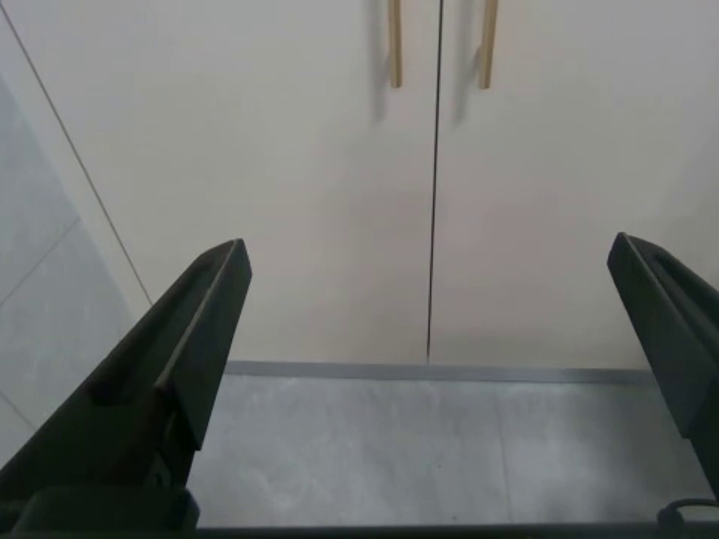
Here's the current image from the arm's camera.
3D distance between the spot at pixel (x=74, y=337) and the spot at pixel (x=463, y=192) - 497 mm
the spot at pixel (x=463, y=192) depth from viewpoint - 530 mm
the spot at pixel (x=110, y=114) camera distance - 506 mm
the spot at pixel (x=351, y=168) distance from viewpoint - 522 mm
